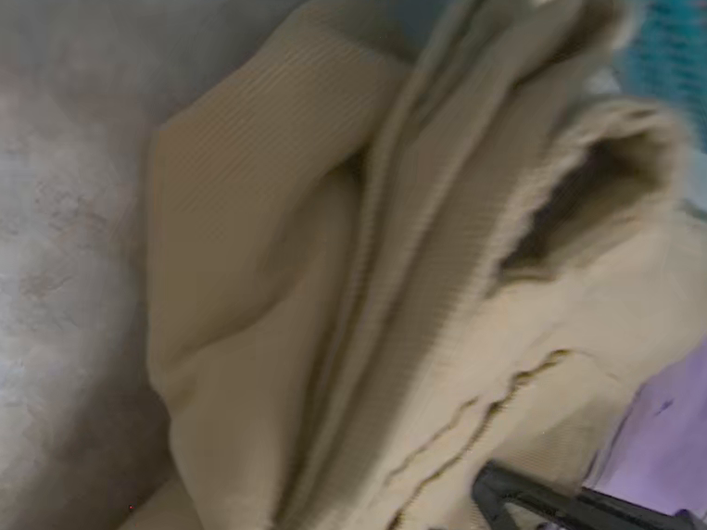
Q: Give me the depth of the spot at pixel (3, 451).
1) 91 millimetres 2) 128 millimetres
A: 2
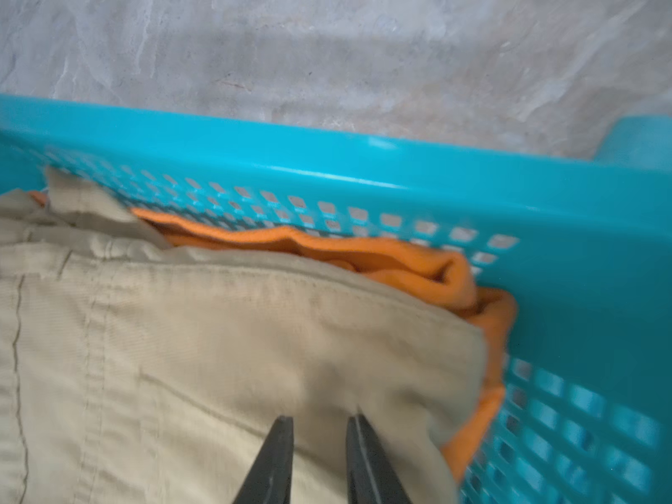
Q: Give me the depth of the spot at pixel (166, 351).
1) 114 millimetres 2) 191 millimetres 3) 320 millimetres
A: 1
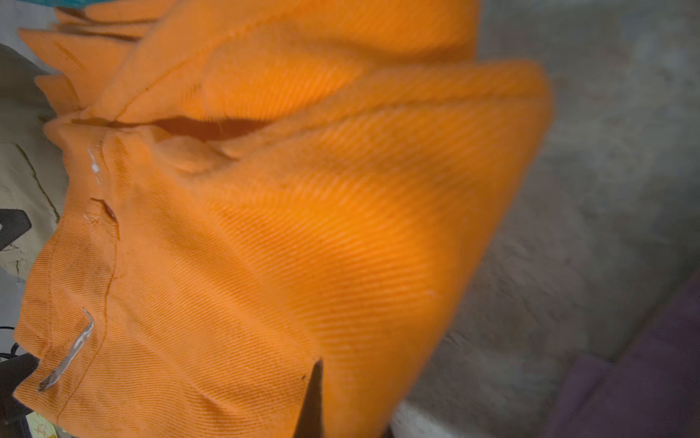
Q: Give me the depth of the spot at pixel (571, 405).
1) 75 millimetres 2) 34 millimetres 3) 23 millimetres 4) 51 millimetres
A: 1
